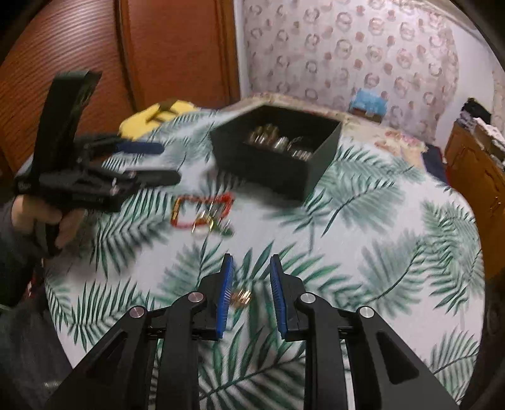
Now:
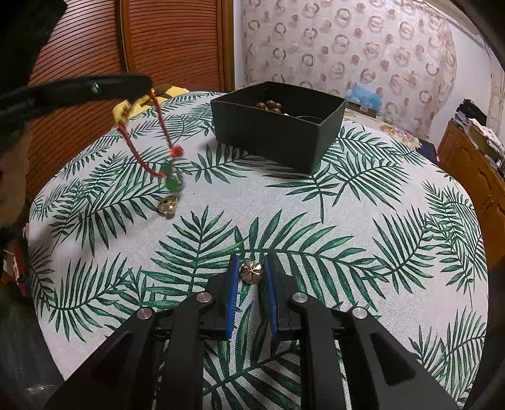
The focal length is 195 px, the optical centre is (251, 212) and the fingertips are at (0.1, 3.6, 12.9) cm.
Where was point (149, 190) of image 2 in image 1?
[155, 219]
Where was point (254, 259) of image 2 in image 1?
[245, 288]
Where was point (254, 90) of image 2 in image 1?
[251, 117]
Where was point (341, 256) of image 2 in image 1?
[326, 285]
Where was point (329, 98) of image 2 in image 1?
[324, 122]
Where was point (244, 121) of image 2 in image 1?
[240, 153]
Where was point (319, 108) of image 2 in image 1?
[315, 131]
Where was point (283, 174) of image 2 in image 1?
[277, 201]
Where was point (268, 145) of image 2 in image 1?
[264, 174]
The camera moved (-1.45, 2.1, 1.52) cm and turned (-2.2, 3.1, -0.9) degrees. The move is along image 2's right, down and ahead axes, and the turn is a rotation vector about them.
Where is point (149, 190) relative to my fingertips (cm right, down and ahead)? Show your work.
Match in image 1: (155, 219)
Lens distortion: too large to triangulate
Depth by eye ≈ 18.1 cm
Right of the camera ≈ -10.5 cm
Down from the camera ≈ -2.3 cm
Offset = (right, down, depth) − fingertips = (-10.5, -2.3, 18.1) − (0.1, 3.6, 12.9) = (-10.6, -5.9, 5.2) cm
Would closing now pinch that exact spot? no
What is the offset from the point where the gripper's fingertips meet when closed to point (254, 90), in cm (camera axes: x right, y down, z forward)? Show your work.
Match in image 1: (251, 117)
Lens distortion: too large to triangulate
Depth by eye ≈ 24.0 cm
Right of the camera ≈ 0.4 cm
Down from the camera ≈ -17.5 cm
Offset = (right, down, depth) − fingertips = (0.4, -17.5, 24.0) − (0.1, 3.6, 12.9) = (0.3, -21.1, 11.1) cm
Would closing now pinch that exact spot? no
